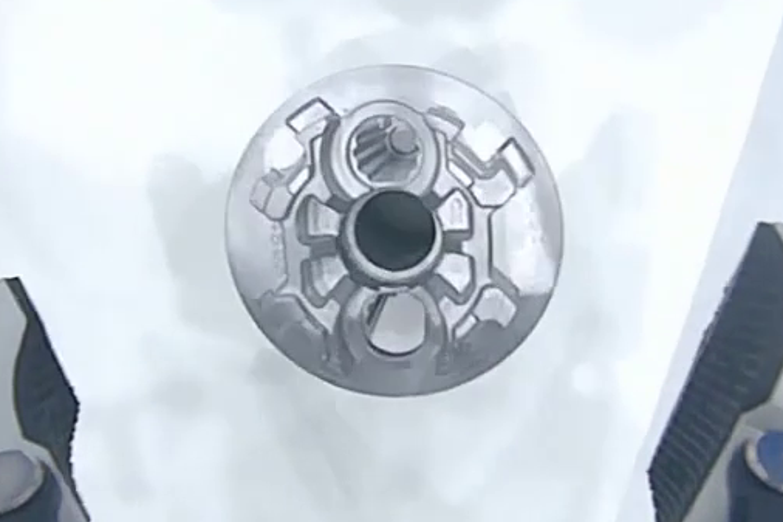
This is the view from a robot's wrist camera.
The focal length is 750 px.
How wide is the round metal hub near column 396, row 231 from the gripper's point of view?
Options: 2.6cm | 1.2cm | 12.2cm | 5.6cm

5.6cm

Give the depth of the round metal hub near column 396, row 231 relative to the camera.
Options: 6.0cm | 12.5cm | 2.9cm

12.5cm

